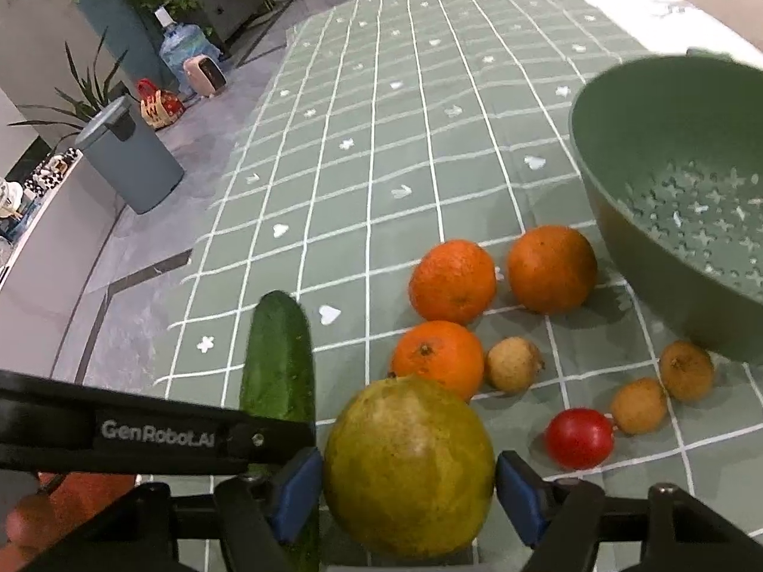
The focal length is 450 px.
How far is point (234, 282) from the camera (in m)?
0.32
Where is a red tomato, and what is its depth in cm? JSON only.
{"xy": [580, 438], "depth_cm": 17.0}
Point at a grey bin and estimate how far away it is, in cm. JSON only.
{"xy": [128, 157], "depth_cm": 117.4}
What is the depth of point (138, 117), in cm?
115.9
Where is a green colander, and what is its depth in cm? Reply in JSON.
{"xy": [728, 213], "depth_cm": 21.7}
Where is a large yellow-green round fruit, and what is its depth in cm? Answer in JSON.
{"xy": [408, 467], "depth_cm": 11.9}
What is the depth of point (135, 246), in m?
1.26
